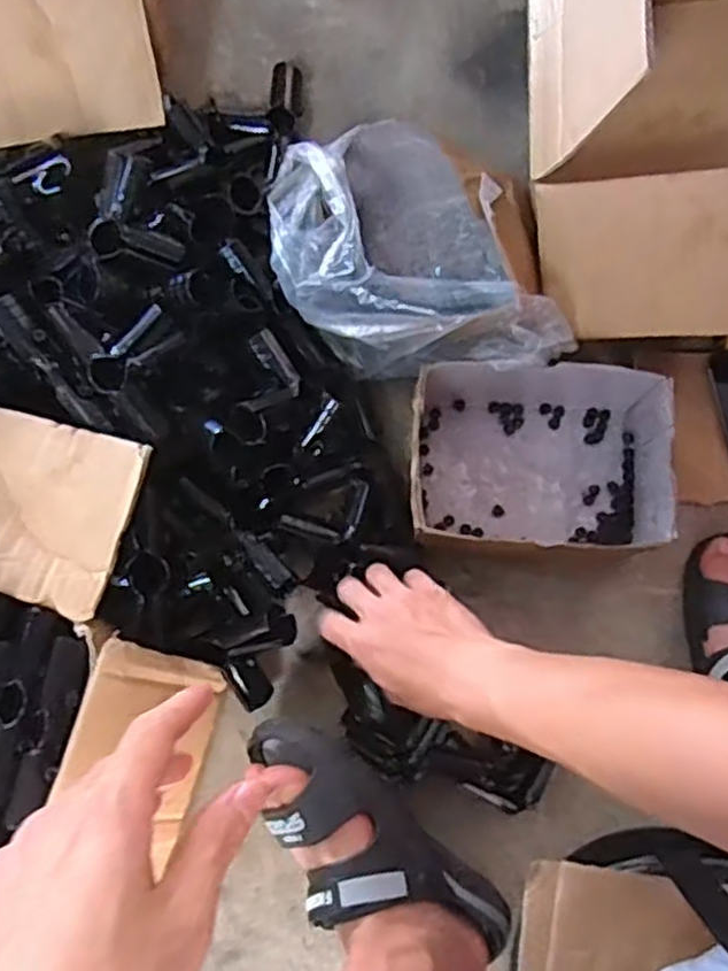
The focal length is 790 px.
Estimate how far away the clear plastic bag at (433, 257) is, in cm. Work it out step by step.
Endpoints: (288, 301), (554, 303)
Physical span ≈ 23.0 cm
Apparent span = sqrt((554 - 288)^2 + (303 - 301)^2) = 266 px
Depth = focal length * physical span / apparent span = 790 * 23.0 / 266 = 68.3 cm
